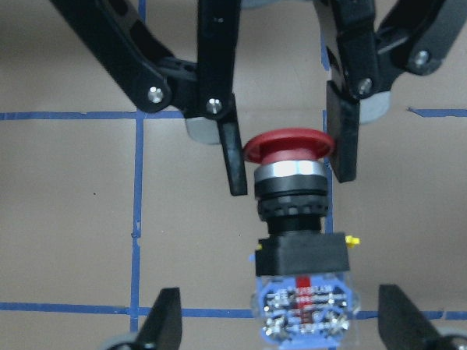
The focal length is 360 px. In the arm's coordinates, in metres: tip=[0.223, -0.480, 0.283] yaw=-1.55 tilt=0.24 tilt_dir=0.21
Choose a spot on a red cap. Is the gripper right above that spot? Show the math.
Red cap: at (293, 143)
Spot straight below the gripper: (278, 299)
Offset right in the image ≈ 0.008 m
Offset up in the image ≈ 0.069 m
Image right, in the arm's axes = (cos(yaw), sin(yaw)) = (cos(-1.55), sin(-1.55)) = (0.021, -1.000)
Image up, in the arm's axes = (-sin(yaw), cos(yaw)) = (1.000, 0.021)
Move = offset right × image right + offset up × image up = 0.008 × (0.021, -1.000) + 0.069 × (1.000, 0.021) = (0.069, -0.007) m
New position = tip + move = (0.223, -0.480) + (0.069, -0.007) = (0.292, -0.487) m
Distance to move = √(0.069² + (-0.007)²) = 0.069 m
Lined up (within 0.02 m)? 0.069 ≥ 0.02, so no
